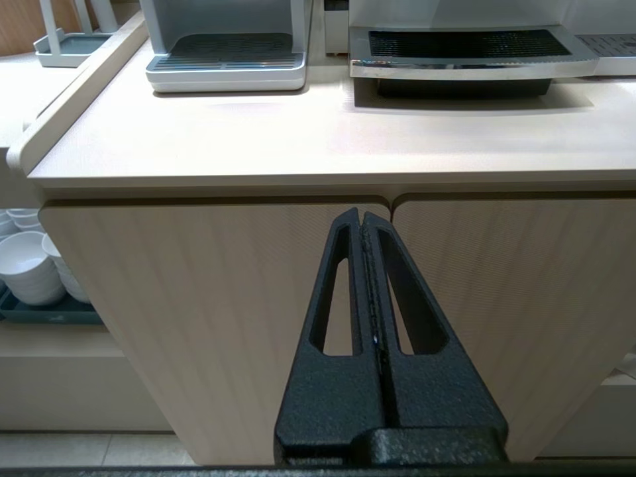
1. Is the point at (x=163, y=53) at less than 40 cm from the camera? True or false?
false
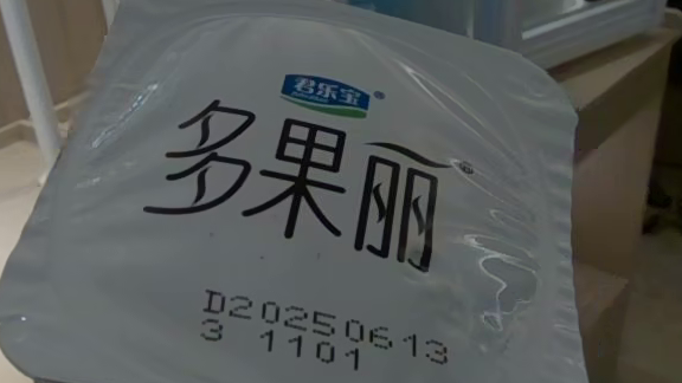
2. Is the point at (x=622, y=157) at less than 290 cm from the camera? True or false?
true
